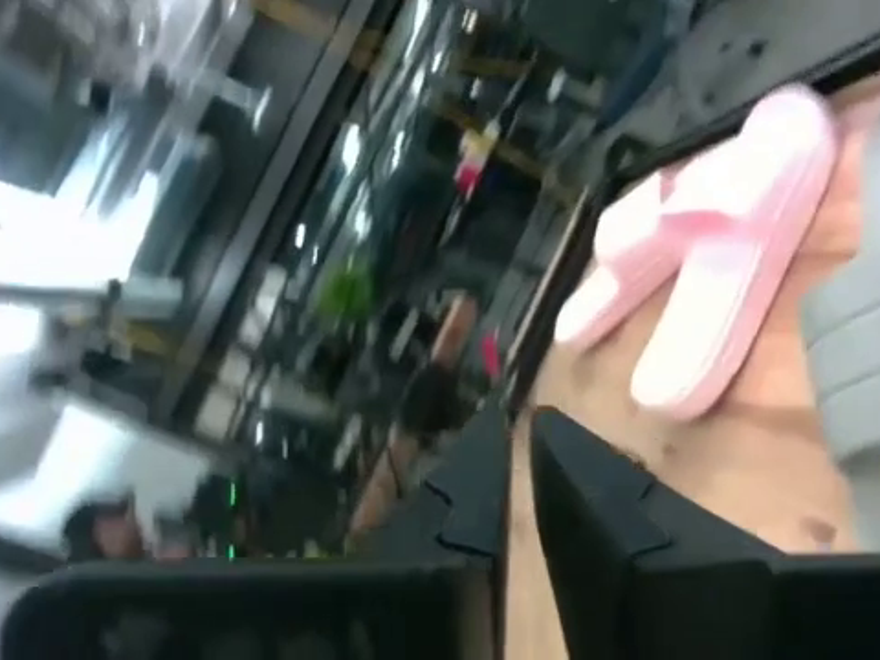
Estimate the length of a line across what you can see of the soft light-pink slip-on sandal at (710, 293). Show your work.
Physical size ≈ 23.8 cm
Edge pixels: (656, 407), (809, 90)
Size in pixels = √((809 − 656)² + (407 − 90)²) = 352 px
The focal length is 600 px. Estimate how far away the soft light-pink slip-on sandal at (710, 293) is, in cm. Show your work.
Distance from the camera = focal length × physical size ÷ size in pixels = 600 × 23.8 ÷ 352 = 40.6 cm
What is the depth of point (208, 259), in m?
4.738
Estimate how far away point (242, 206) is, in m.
4.743
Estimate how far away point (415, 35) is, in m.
4.758
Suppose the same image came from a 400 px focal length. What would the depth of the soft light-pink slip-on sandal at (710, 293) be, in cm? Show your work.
Distance from the camera = focal length × physical size ÷ size in pixels = 400 × 23.8 ÷ 352 = 27.0 cm
